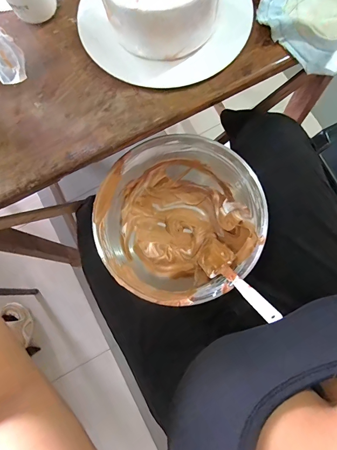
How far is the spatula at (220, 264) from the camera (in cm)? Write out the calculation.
Edge pixels: (204, 242), (275, 321)
Actual size ~ 14.0 cm
Size in pixels = sqrt((275 - 204)**2 + (321 - 242)**2) = 106 px
Focal length ~ 310 px
Distance from the camera = focal length * actual size / size in pixels = 310 * 14.0 / 106 = 40.9 cm
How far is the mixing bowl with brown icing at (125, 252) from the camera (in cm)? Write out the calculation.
Edge pixels: (92, 220), (268, 220)
Actual size ~ 27.7 cm
Size in pixels = 268 - 92 = 176 px
Distance from the camera = focal length * actual size / size in pixels = 310 * 27.7 / 176 = 48.8 cm
